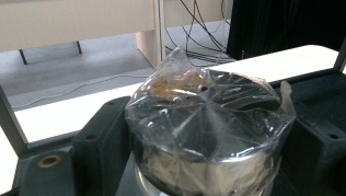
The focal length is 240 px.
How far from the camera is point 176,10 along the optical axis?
149.2 centimetres

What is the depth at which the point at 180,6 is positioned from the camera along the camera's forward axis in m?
1.486

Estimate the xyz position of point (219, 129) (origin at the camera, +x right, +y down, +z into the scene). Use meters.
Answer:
(0.015, 0.010, 0.074)

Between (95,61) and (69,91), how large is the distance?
1.456ft

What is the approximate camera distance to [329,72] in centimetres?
31.0

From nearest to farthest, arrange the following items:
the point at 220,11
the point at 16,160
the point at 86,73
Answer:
the point at 16,160 → the point at 220,11 → the point at 86,73

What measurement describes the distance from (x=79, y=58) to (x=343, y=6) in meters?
1.811

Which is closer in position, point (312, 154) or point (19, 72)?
point (312, 154)

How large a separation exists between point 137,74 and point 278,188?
1.610 metres

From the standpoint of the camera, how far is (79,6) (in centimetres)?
126.3

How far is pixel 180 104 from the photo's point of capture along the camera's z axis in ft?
0.278

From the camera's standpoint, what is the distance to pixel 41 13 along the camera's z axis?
1.215 metres

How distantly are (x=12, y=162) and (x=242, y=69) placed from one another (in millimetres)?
309

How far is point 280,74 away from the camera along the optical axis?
346 millimetres

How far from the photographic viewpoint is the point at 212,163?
6.5cm

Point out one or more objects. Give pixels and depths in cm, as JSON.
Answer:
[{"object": "plastic-wrapped jar", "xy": [205, 128], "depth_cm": 7.4}]

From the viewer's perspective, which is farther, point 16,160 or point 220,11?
point 220,11

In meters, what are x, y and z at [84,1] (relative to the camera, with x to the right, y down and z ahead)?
(-0.467, -0.512, 1.261)
